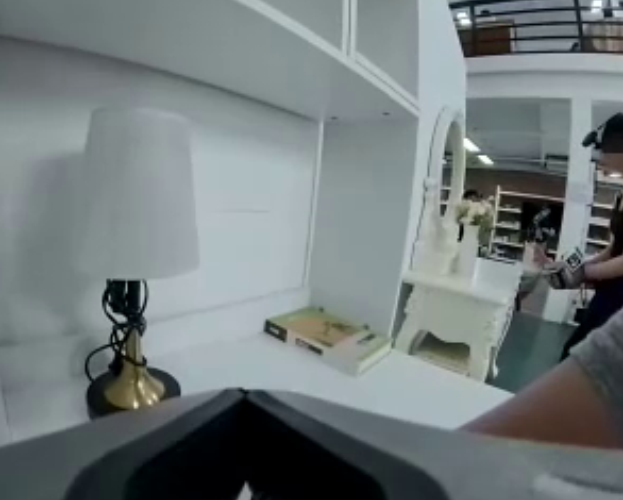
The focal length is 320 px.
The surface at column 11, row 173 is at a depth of 11.3 in.
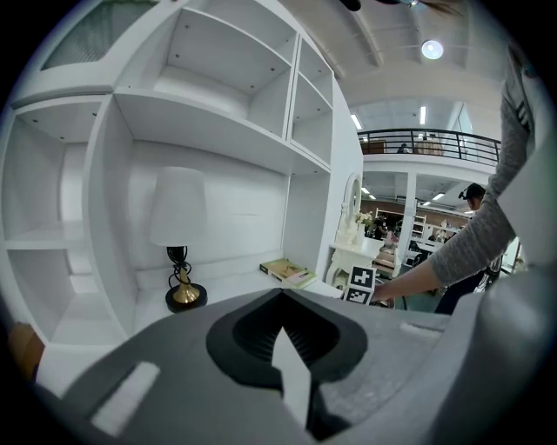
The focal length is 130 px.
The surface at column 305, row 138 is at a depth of 23.3 in.
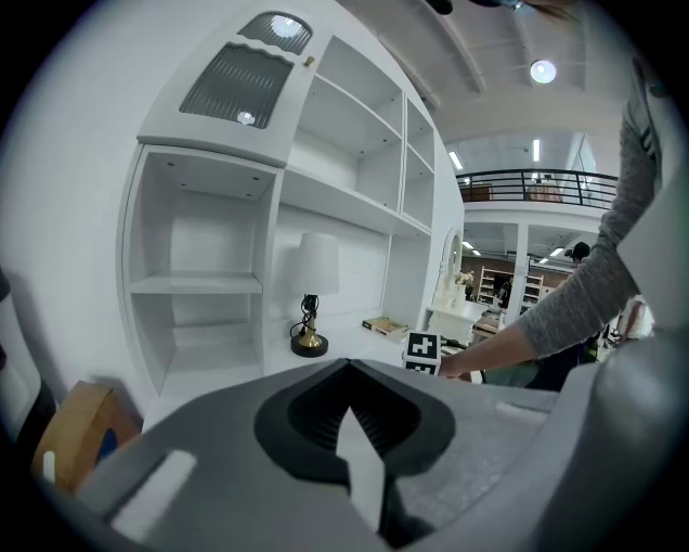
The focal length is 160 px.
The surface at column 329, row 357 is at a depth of 19.6 in.
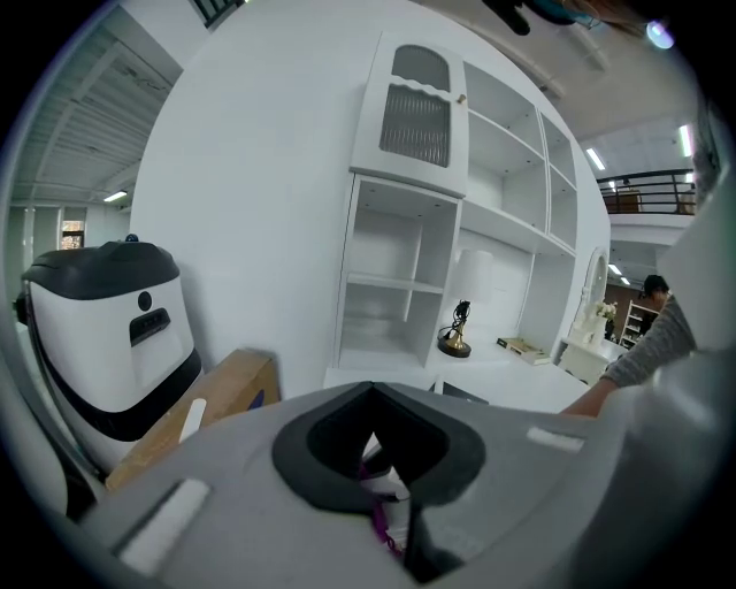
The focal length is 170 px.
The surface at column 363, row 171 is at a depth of 13.5 in.
